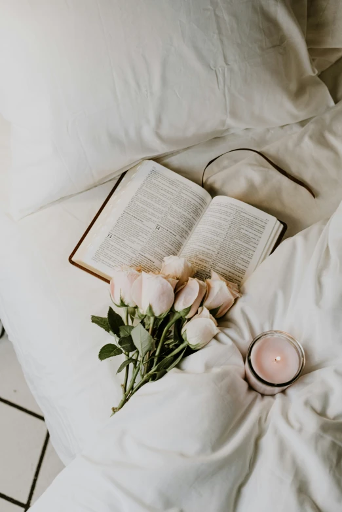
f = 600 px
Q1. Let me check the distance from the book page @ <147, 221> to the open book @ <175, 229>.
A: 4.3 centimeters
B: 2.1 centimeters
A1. A

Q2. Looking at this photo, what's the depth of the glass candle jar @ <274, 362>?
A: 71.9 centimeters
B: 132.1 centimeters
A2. A

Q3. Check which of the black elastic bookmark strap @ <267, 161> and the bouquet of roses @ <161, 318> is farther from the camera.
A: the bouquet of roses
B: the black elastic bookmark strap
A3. B

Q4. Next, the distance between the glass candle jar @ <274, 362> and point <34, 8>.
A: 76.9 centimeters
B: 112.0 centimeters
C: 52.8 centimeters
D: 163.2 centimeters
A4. C

